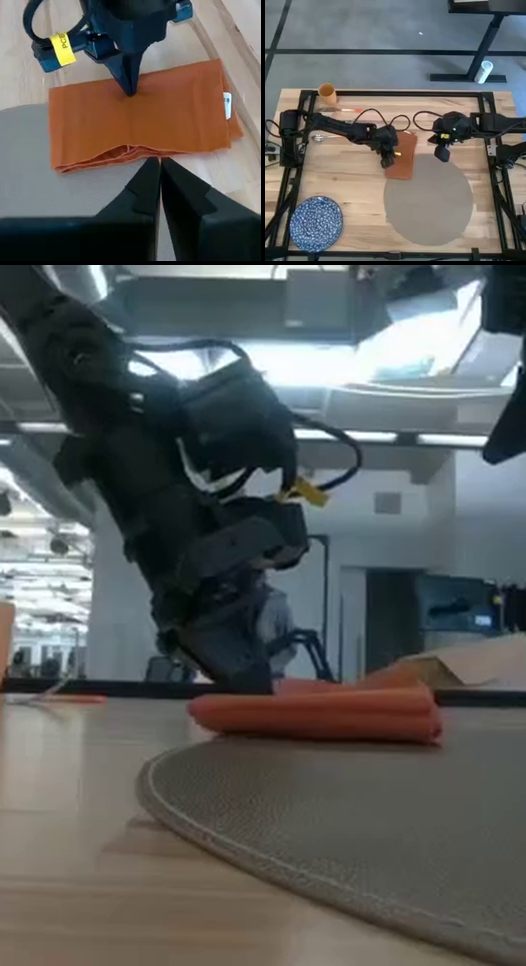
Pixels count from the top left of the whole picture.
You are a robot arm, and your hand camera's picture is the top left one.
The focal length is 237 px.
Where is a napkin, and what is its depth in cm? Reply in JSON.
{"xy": [146, 124], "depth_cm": 29.7}
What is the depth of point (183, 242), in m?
0.07
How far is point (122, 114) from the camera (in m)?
0.30
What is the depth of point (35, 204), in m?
0.29
